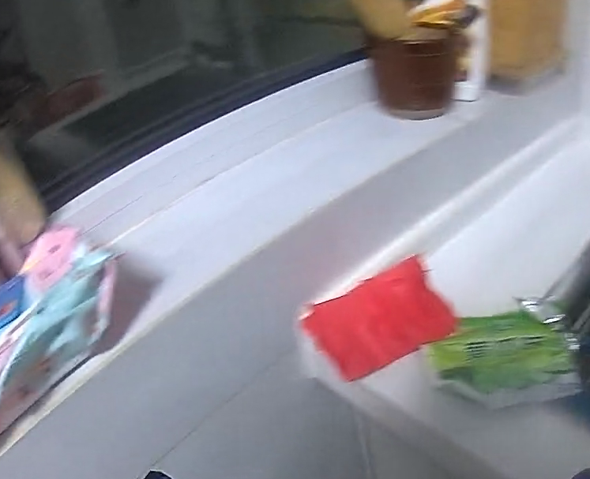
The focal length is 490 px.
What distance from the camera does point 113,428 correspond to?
0.319 metres

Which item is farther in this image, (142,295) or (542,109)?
(542,109)

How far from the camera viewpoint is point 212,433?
396mm

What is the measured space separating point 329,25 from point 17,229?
39.4 centimetres

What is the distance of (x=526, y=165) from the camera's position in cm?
60.5

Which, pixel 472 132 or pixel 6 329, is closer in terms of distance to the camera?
pixel 6 329

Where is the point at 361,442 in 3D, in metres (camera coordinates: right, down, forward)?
(0.084, 0.264, 0.589)

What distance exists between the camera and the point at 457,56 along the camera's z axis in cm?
47.9

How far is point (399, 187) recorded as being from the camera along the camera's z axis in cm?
45.6

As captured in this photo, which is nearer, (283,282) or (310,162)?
(283,282)

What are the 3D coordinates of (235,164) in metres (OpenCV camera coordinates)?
(-0.060, -0.076, 0.481)

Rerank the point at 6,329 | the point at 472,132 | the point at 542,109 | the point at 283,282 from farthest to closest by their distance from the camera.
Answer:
the point at 542,109 > the point at 472,132 > the point at 283,282 > the point at 6,329

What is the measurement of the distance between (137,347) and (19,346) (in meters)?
0.089

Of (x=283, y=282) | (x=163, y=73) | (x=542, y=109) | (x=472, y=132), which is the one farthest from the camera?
(x=542, y=109)

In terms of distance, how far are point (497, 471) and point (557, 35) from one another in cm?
57.5

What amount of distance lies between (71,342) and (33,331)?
2.9cm

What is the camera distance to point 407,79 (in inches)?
18.70

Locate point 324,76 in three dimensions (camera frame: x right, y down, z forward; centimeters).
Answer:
(2.8, -19.0, 54.0)

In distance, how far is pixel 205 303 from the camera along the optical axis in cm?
34.7

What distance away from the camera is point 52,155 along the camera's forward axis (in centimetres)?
38.9

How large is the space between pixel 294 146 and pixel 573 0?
1.559ft

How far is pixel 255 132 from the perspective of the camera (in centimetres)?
48.9

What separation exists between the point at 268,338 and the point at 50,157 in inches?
10.06
